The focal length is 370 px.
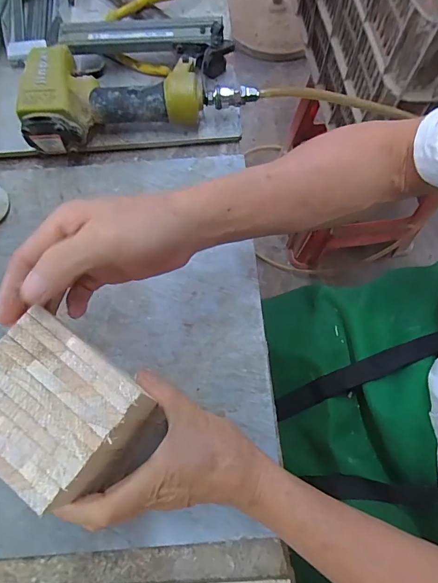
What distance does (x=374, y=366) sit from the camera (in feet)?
1.269

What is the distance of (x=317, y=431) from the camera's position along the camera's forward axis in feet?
1.373

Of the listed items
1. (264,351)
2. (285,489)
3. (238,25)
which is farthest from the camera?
(238,25)

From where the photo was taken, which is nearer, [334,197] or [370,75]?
[334,197]

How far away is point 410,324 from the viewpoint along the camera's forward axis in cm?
39.1

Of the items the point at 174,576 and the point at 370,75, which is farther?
the point at 370,75

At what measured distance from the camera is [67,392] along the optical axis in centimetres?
21.1

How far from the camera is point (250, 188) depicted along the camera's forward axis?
272 millimetres

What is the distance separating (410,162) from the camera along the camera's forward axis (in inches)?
11.75

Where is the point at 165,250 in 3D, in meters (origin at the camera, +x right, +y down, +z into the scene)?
(-0.036, -0.027, 0.248)

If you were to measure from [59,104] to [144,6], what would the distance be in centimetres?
21.1

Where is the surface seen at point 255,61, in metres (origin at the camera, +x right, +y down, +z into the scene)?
(0.134, -0.854, 1.398)

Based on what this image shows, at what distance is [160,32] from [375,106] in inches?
10.55

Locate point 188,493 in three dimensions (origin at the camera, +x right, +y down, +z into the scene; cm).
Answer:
(-2.2, 14.2, 25.5)

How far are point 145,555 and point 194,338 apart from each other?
0.645 feet

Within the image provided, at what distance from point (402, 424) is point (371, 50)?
1.586ft

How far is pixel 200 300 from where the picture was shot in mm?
386

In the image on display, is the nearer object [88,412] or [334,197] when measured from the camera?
[88,412]

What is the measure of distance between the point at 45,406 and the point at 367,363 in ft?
1.037

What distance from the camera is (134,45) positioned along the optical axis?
444 mm

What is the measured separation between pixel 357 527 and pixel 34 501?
0.224m

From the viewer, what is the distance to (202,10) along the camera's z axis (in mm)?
521

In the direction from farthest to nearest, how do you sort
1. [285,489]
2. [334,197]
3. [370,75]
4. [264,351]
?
1. [370,75]
2. [264,351]
3. [334,197]
4. [285,489]
